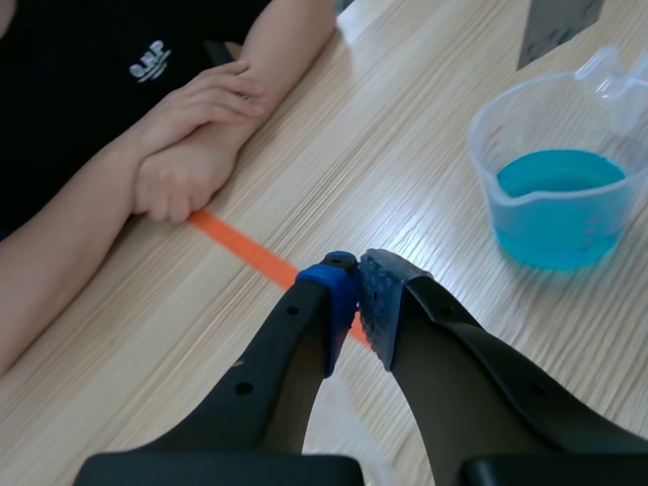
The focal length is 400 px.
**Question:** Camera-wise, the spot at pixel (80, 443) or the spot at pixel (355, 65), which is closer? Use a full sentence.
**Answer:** Of the spot at pixel (355, 65) and the spot at pixel (80, 443), the one nearer the lens is the spot at pixel (80, 443).

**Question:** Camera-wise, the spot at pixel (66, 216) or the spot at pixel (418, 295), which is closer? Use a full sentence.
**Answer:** Of the spot at pixel (418, 295) and the spot at pixel (66, 216), the one nearer the lens is the spot at pixel (418, 295).

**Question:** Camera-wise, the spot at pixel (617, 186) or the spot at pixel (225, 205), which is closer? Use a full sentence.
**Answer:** Of the spot at pixel (225, 205) and the spot at pixel (617, 186), the one nearer the lens is the spot at pixel (617, 186).

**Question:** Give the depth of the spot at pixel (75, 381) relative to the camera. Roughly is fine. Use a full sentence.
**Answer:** The camera is separated from the spot at pixel (75, 381) by 35 cm.

